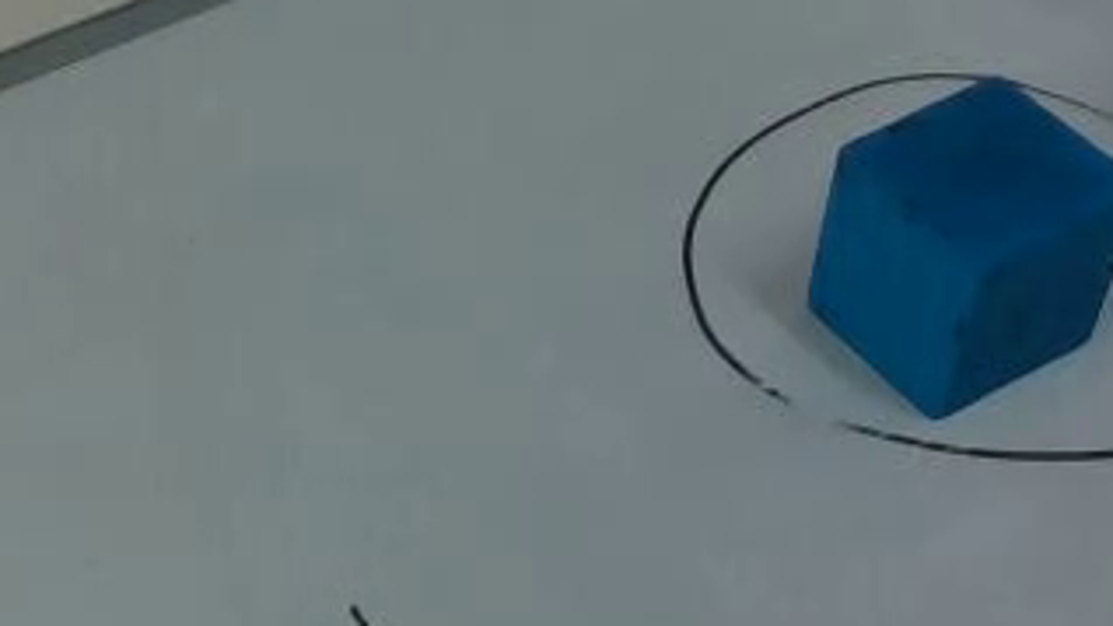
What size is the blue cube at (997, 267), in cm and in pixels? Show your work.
True size ≈ 7.4 cm
Edge pixels: (866, 136), (1077, 347)
Size in pixels = √((1077 - 866)² + (347 - 136)²) = 298 px
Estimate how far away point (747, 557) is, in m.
0.49
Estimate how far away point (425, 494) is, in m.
0.51
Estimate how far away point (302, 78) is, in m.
0.61
